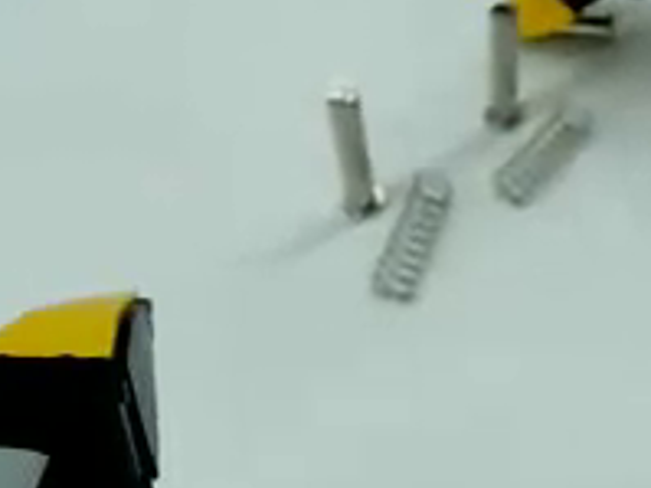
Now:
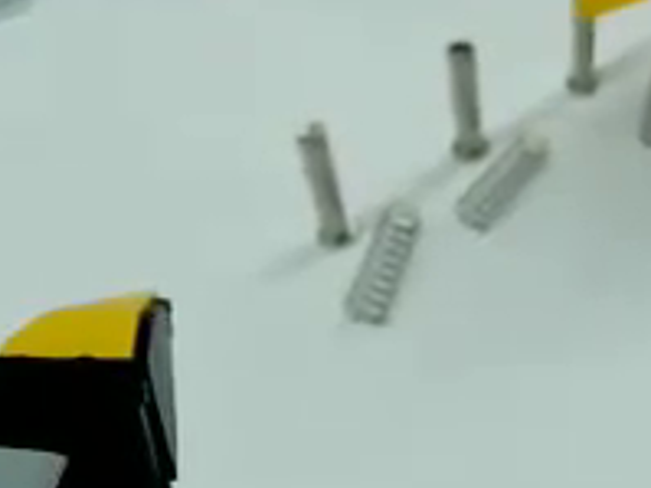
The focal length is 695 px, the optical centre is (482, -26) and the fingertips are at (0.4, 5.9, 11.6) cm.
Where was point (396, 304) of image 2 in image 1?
[424, 280]
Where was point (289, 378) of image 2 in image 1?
[308, 358]
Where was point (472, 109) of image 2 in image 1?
[510, 76]
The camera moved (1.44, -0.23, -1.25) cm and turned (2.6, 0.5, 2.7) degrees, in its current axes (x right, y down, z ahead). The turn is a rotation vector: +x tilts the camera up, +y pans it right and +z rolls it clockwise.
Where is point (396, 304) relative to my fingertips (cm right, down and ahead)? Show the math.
In image 1: (424, 280)
Lens distortion: too large to triangulate
Depth ≈ 23.9 cm
Right of the camera ≈ -3.2 cm
Down from the camera ≈ 12.4 cm
From the fingertips = (right, down, depth) − fingertips = (-3.2, 12.4, 23.9) − (0.4, 5.9, 11.6) = (-3.6, 6.5, 12.3) cm
Between the fingers? no
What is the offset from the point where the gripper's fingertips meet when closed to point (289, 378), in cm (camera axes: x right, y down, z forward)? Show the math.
In image 1: (308, 358)
Lens distortion: too large to triangulate
Depth ≈ 20.9 cm
Right of the camera ≈ -6.8 cm
Down from the camera ≈ 14.2 cm
From the fingertips = (right, down, depth) − fingertips = (-6.8, 14.2, 20.9) − (0.4, 5.9, 11.6) = (-7.2, 8.3, 9.3) cm
Between the fingers? no
